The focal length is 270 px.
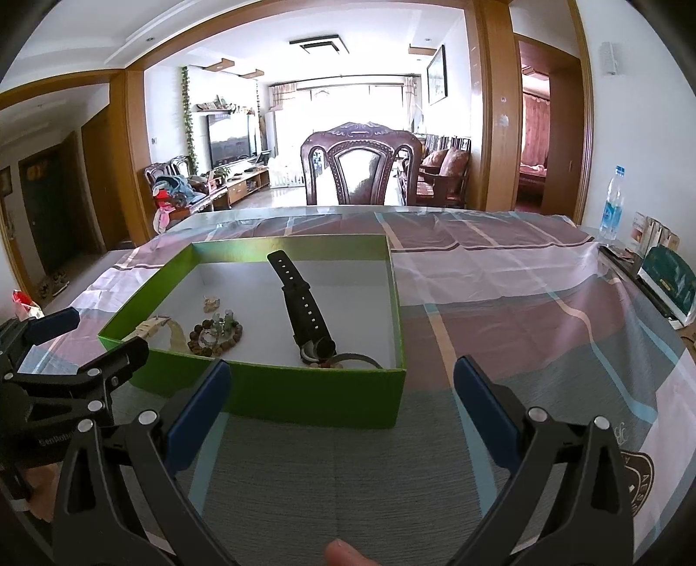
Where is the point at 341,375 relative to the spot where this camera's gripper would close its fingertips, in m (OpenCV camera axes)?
(-0.003, 0.017, 0.022)

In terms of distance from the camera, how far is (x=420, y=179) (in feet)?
9.017

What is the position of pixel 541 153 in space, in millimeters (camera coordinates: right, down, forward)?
(4317, -2851, 4192)

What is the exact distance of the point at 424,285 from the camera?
35.8 cm

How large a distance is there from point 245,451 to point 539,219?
807 millimetres

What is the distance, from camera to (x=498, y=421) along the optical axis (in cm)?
6.5

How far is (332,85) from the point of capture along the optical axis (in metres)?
4.608

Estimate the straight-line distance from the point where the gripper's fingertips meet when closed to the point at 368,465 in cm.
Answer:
10.3

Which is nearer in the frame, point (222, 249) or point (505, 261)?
point (222, 249)

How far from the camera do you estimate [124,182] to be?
2243 mm

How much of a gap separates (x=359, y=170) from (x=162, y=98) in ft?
11.219

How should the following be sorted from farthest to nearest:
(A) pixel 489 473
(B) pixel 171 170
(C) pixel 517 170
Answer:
(B) pixel 171 170, (C) pixel 517 170, (A) pixel 489 473

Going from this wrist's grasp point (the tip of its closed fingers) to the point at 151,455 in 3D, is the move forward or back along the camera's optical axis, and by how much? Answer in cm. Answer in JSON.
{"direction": "back", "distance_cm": 8.5}

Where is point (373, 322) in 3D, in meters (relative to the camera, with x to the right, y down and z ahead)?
(0.031, 0.044, 0.296)

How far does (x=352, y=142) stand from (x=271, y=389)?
94.9cm

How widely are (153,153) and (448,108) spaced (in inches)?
152.74

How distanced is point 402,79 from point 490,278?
5.967 m

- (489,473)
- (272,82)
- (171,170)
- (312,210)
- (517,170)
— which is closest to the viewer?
(489,473)

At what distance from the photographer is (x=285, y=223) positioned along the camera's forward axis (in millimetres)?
605

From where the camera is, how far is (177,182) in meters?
2.505

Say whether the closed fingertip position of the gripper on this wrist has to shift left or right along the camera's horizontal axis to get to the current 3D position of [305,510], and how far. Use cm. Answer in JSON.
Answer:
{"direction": "left", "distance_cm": 2.8}

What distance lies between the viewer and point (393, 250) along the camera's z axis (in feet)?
1.503

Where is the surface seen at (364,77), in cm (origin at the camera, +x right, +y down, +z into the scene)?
(41.4, -437.6, 446.2)

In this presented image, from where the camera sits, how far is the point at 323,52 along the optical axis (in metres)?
3.259

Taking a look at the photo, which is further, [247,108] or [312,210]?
[247,108]

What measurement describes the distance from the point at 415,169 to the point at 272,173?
4.402m
